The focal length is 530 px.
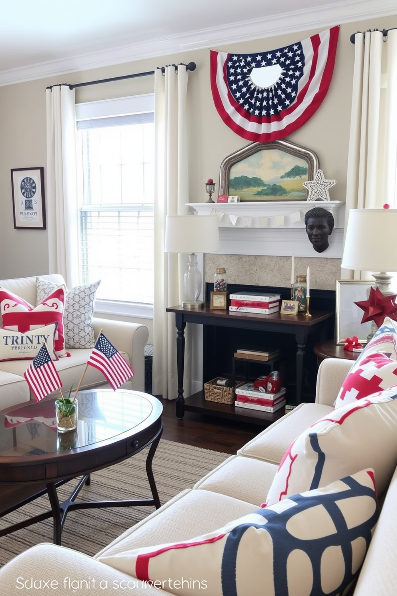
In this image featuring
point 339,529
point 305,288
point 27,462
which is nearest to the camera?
point 339,529

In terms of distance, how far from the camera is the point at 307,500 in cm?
97

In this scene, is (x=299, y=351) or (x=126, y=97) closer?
(x=299, y=351)

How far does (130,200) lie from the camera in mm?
4605

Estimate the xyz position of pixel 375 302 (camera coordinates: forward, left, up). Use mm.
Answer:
(2906, -966, -25)

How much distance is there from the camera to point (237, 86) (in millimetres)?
3816

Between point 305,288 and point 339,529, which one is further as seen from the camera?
point 305,288

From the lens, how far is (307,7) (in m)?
3.44

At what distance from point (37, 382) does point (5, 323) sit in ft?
4.54

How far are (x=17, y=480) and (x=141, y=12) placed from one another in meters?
3.08

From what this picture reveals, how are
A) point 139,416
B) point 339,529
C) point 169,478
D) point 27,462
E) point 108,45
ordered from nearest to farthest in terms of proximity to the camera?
point 339,529
point 27,462
point 139,416
point 169,478
point 108,45

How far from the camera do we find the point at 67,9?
3.58 metres

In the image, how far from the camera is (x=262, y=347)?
12.7 ft

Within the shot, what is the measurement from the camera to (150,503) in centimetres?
240

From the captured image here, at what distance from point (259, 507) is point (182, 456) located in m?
1.53

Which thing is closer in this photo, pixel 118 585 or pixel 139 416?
pixel 118 585

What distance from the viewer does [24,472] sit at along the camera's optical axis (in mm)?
1909

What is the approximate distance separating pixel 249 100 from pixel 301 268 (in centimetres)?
125

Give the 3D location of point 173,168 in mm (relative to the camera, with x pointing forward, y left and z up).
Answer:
(4062, 190, 988)

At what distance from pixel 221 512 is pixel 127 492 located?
119 centimetres

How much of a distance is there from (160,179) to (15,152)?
1.91 meters

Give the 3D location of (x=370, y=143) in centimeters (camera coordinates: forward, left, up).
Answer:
(326, -105, 95)

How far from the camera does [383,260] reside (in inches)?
105
